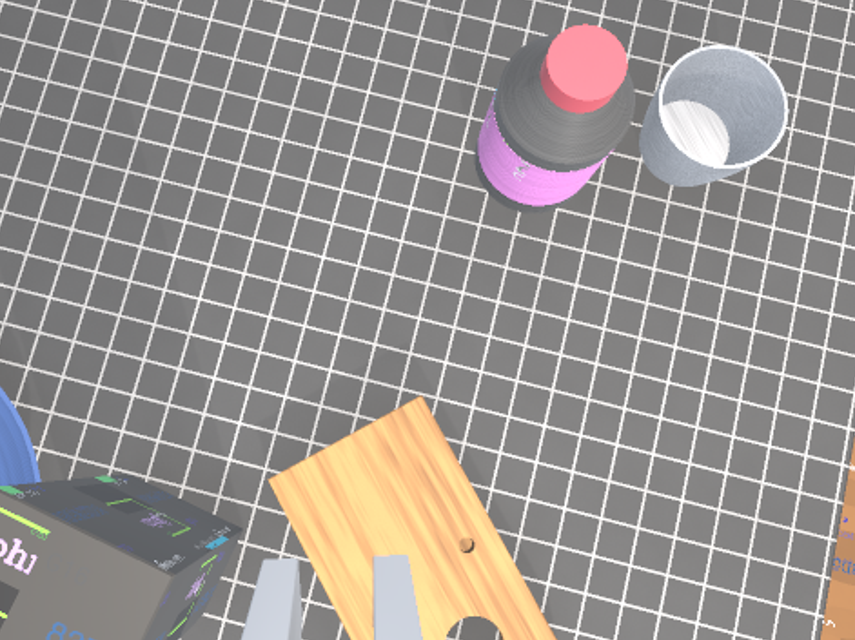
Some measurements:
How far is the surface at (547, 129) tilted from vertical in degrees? 34
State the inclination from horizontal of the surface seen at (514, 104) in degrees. 56
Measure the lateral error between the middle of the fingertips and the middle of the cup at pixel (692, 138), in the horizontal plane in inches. 9
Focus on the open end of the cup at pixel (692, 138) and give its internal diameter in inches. 2
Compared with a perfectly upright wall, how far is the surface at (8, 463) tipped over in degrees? 54
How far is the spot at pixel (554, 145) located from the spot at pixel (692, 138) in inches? 5
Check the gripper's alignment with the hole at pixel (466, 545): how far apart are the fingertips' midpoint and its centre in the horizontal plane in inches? 2
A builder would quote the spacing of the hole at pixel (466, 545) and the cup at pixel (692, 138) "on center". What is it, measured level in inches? 9
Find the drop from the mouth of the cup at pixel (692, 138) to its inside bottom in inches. 2
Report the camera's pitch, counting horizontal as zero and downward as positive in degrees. 81
